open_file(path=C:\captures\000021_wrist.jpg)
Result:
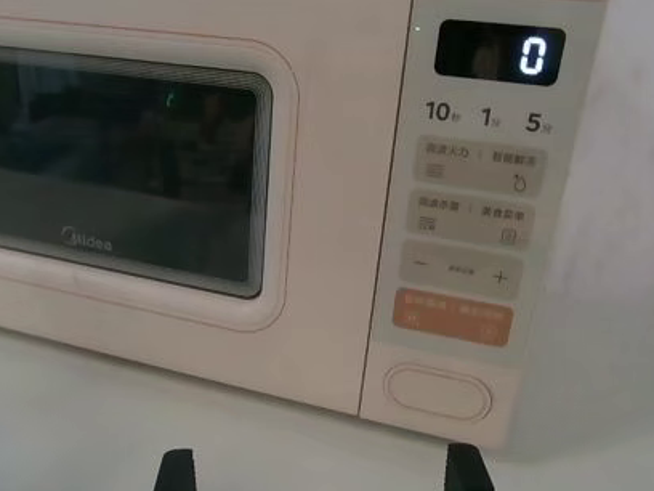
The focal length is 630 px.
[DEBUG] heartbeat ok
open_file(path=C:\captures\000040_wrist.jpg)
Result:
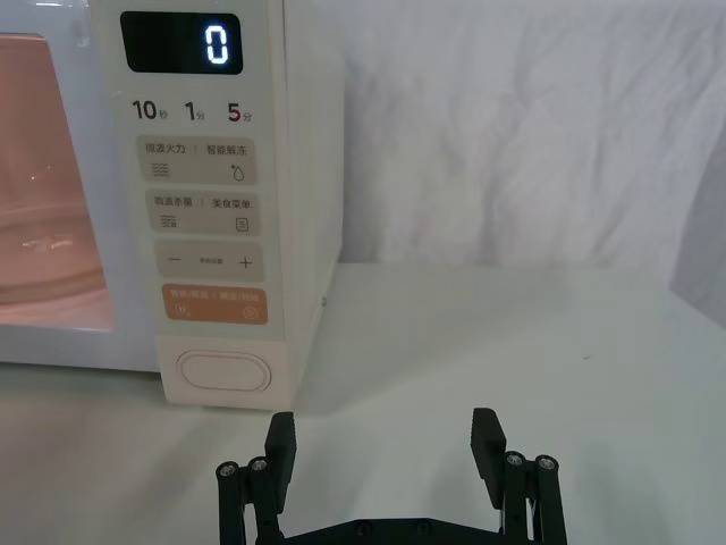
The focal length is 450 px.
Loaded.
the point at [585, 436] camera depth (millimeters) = 286
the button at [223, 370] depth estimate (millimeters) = 268
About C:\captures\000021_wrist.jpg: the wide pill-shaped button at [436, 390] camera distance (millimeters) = 343
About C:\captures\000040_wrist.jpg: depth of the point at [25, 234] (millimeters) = 427
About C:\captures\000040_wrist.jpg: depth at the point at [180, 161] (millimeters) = 216
